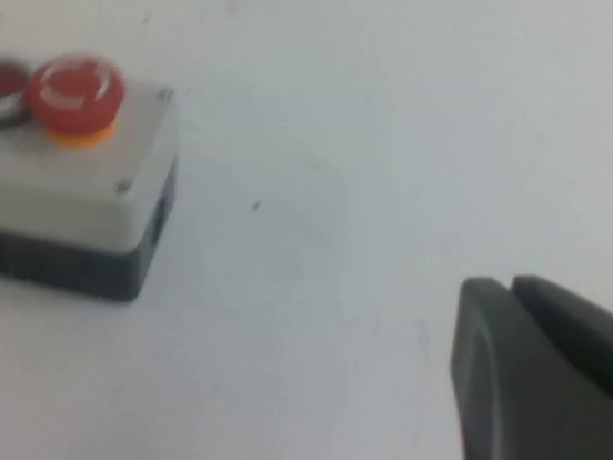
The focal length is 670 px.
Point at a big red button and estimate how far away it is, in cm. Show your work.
Position in the image: (74, 93)
Edges: (28, 100), (124, 93)
Span in the image = sqrt((124 - 28)^2 + (100 - 93)^2) = 96 px
True span ≈ 3.8 cm
Distance from the camera = focal length * true span / span in the image = 670 * 3.8 / 96 = 26.5 cm
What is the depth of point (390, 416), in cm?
28.4
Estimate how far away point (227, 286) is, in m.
0.325
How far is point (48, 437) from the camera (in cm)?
26.7
